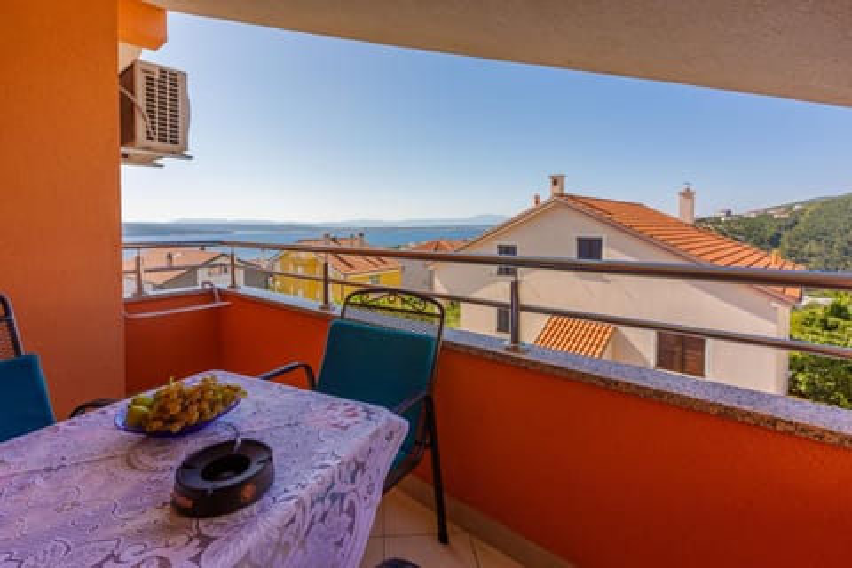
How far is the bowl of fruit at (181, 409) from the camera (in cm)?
92.0
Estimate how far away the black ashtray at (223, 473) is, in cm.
68.1
